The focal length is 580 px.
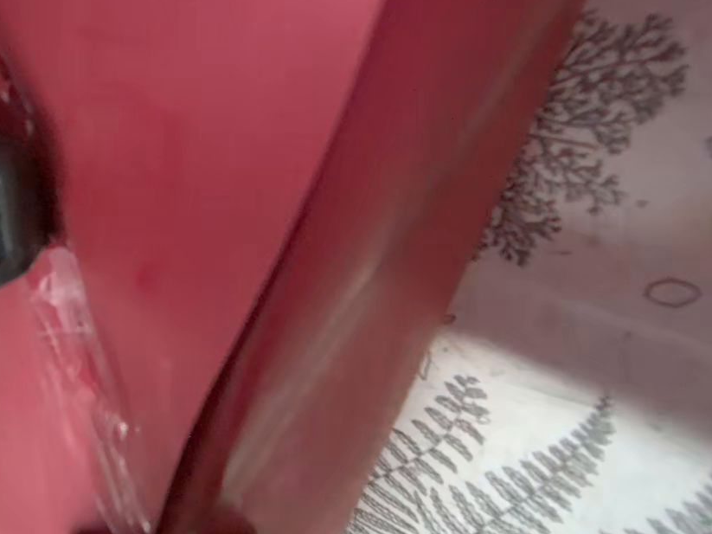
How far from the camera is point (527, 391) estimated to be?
128mm

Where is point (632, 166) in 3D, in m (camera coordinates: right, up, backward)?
(0.040, 0.015, -0.109)

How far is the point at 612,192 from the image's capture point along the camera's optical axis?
11.1 centimetres

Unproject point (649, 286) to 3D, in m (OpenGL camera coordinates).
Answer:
(0.044, -0.003, -0.114)

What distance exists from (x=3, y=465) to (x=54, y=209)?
5.6 cm

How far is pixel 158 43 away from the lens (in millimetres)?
49

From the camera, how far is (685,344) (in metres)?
0.11

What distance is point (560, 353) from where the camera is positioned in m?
0.12

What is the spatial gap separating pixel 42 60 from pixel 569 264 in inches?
3.68

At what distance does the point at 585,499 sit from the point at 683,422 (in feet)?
0.08

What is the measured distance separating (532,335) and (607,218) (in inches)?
0.94

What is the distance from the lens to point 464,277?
0.13 metres

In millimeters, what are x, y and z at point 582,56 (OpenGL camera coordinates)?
(33, 31, -106)

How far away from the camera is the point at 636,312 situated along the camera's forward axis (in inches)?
4.56

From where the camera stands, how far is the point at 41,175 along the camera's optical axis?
0.06m

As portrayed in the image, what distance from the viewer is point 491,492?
5.50 inches

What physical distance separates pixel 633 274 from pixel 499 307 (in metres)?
0.02
